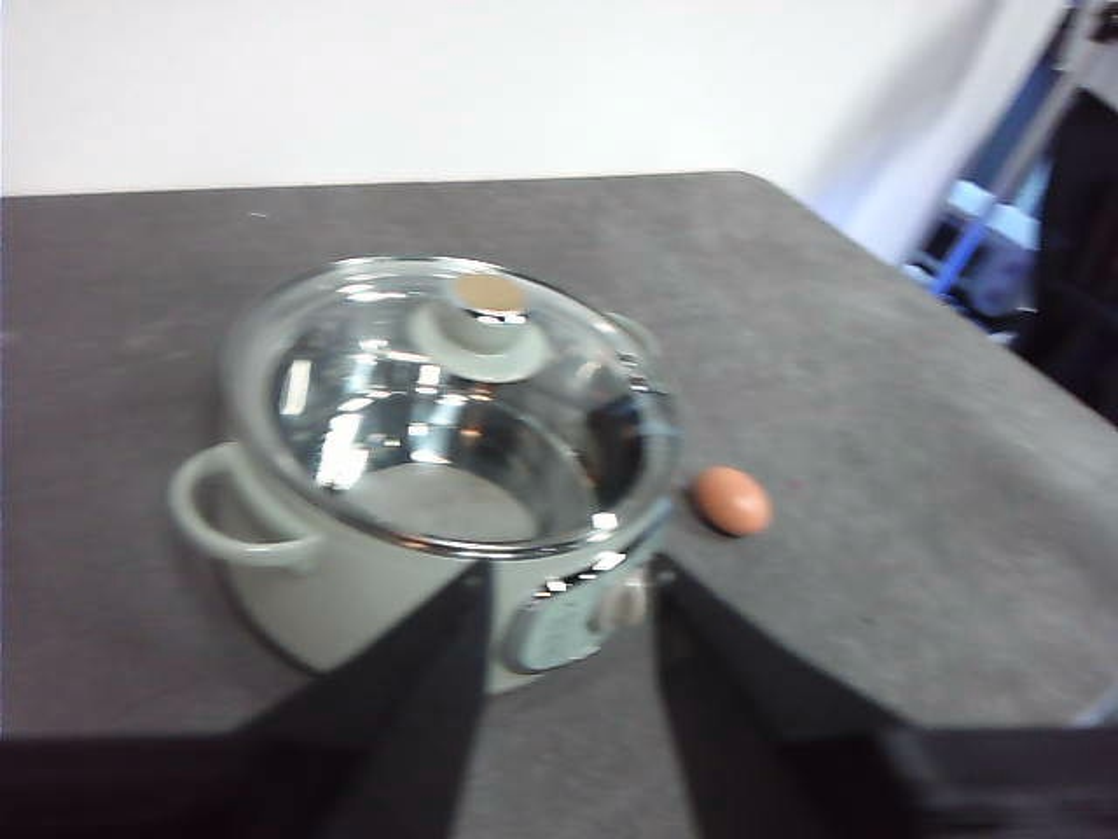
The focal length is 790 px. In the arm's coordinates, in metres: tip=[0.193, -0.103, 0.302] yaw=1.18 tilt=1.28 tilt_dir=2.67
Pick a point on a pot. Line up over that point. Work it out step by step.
Pot: pixel (351, 579)
Spot straight below the gripper: below the picture
Error right in the picture ~ -0.054 m
Error up in the picture ~ 0.142 m
Picture right, in the arm's axes = (cos(yaw), sin(yaw)) = (cos(1.18), sin(1.18)) = (0.381, 0.925)
Picture up, in the arm's axes = (-sin(yaw), cos(yaw)) = (-0.925, 0.381)
Move = error right * picture right + error up * picture up = -0.054 * (0.381, 0.925) + 0.142 * (-0.925, 0.381) = (-0.152, 0.004) m
New position = tip + move = (0.193, -0.103) + (-0.152, 0.004) = (0.041, -0.099) m
Length of the move = sqrt((-0.152)**2 + 0.004**2) = 0.152 m
Lined up to begin with (within 0.02 m)? 0.152 >= 0.02, so no
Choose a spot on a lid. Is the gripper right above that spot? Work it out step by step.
Lid: pixel (446, 394)
Spot straight below the gripper: below the picture
Error right in the picture ~ -0.032 m
Error up in the picture ~ 0.323 m
Picture right, in the arm's axes = (cos(yaw), sin(yaw)) = (cos(1.18), sin(1.18)) = (0.381, 0.925)
Picture up, in the arm's axes = (-sin(yaw), cos(yaw)) = (-0.925, 0.381)
Move = error right * picture right + error up * picture up = -0.032 * (0.381, 0.925) + 0.323 * (-0.925, 0.381) = (-0.311, 0.093) m
New position = tip + move = (0.193, -0.103) + (-0.311, 0.093) = (-0.118, -0.010) m
Length of the move = sqrt((-0.311)**2 + 0.093**2) = 0.325 m
Lined up (within 0.02 m)? 0.325 >= 0.02, so no
